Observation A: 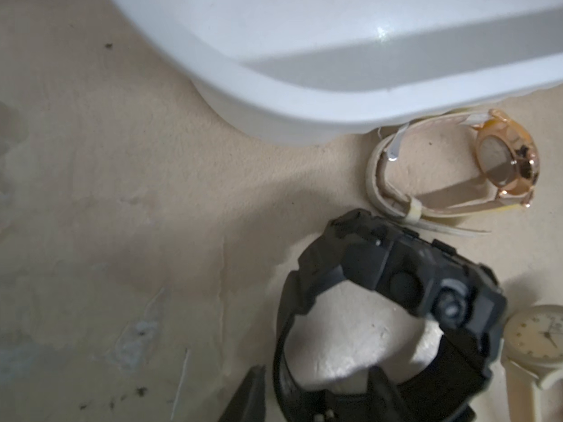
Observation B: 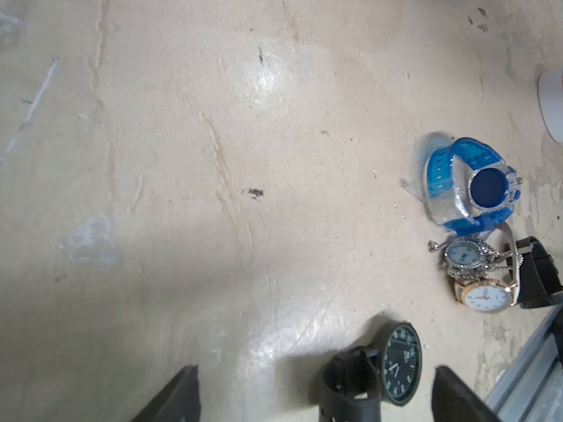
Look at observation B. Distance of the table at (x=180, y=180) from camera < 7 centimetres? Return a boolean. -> false
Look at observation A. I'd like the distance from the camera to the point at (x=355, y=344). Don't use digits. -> twelve centimetres
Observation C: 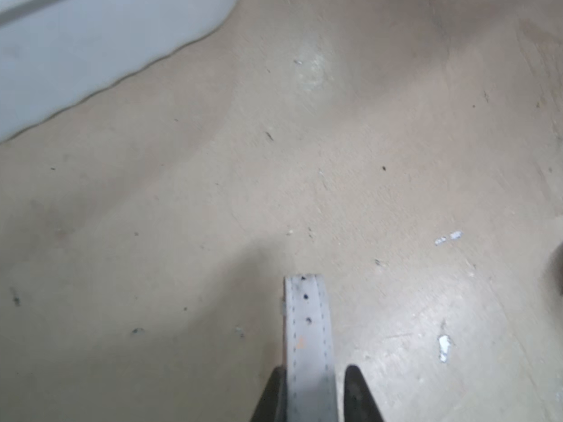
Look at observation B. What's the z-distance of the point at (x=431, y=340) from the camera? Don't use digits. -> nineteen centimetres
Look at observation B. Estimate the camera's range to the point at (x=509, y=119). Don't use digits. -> twenty-nine centimetres
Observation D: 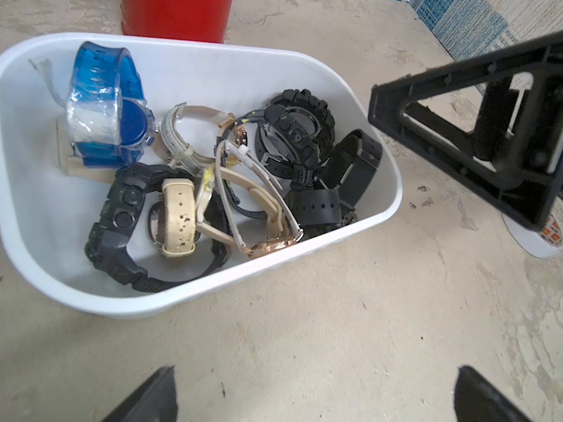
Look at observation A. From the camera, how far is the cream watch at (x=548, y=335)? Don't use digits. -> eleven centimetres
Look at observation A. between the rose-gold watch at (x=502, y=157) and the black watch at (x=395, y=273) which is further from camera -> the rose-gold watch
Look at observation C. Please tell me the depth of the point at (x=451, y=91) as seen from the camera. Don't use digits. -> sixteen centimetres
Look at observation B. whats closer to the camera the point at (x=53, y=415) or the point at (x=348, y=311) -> the point at (x=53, y=415)
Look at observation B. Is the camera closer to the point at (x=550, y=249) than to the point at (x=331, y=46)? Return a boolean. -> false
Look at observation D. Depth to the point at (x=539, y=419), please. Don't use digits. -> twenty-five centimetres
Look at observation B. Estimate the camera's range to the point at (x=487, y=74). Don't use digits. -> twenty-eight centimetres
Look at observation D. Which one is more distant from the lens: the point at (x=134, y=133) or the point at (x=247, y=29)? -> the point at (x=247, y=29)
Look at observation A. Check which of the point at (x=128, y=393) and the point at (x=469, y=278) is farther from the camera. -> the point at (x=128, y=393)
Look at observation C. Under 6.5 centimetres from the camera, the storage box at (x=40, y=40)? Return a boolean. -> false
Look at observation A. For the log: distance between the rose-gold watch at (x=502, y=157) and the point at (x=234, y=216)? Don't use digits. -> eleven centimetres
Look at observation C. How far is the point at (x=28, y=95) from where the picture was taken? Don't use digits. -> twelve centimetres
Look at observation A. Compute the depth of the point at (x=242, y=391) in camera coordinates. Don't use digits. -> eight centimetres
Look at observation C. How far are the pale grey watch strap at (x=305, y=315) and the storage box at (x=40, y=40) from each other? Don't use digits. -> eleven centimetres
